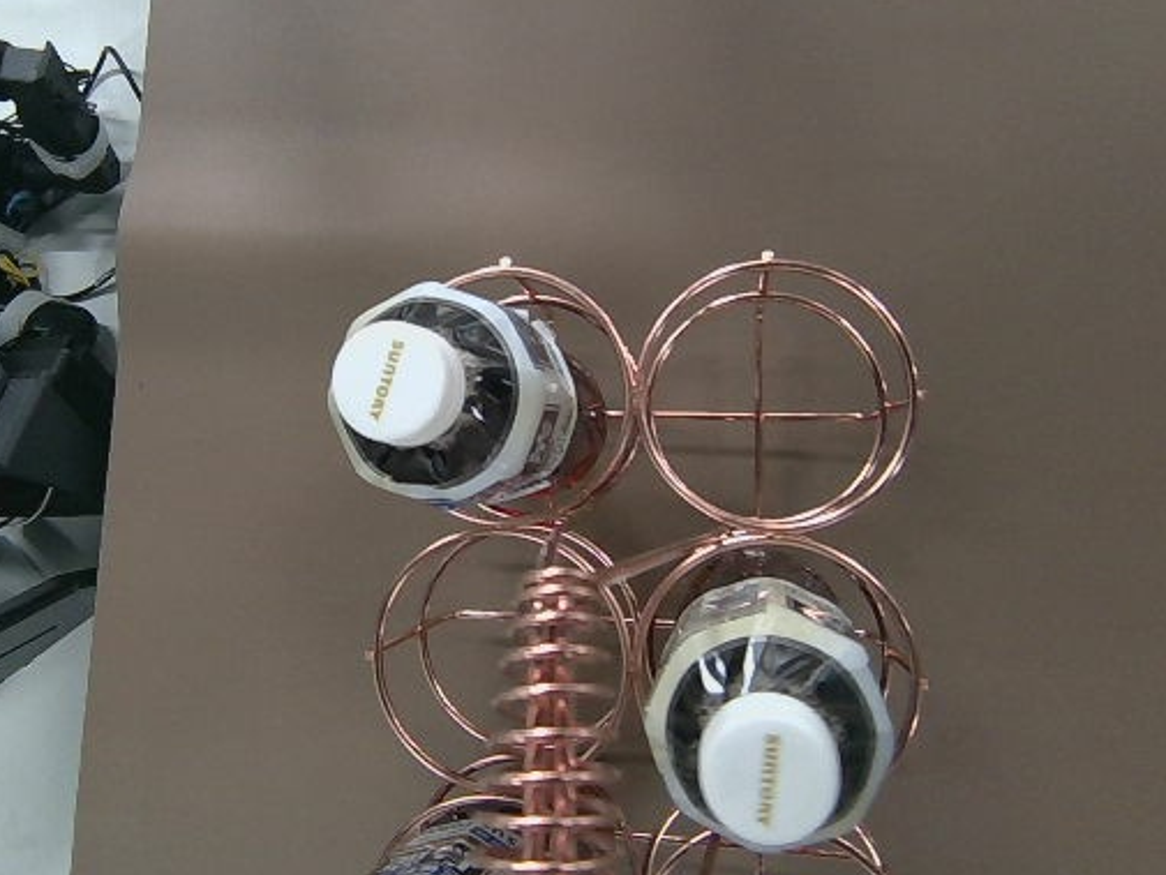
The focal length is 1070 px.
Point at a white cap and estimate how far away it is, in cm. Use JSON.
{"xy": [398, 386], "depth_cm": 29.5}
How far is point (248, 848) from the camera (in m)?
0.501
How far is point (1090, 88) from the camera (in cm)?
45.3
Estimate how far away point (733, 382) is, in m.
0.473
